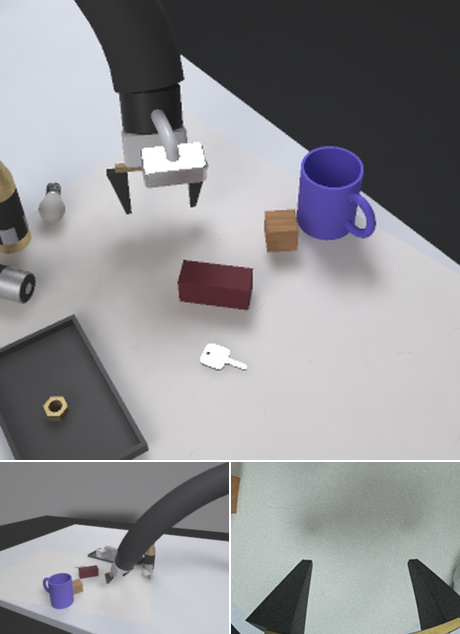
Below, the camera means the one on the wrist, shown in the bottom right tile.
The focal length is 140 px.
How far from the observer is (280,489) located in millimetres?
92

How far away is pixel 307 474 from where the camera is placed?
90 mm

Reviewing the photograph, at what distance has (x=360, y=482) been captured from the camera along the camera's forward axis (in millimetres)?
94

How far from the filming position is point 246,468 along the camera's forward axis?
0.08m

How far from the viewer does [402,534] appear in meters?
0.11

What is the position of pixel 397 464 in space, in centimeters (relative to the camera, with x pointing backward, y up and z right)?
(-9.1, 6.7, 4.3)

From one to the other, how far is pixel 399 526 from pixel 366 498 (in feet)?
0.11

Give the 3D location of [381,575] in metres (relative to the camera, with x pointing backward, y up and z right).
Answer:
(-0.114, -0.024, 0.031)

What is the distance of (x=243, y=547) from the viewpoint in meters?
0.10

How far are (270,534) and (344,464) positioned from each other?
0.270 feet

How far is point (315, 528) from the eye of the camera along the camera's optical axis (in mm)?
101

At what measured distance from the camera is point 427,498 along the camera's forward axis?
99 millimetres

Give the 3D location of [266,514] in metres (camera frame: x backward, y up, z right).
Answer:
(-0.096, 0.026, -0.065)

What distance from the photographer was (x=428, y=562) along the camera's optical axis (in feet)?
0.38

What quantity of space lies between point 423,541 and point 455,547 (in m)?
0.05
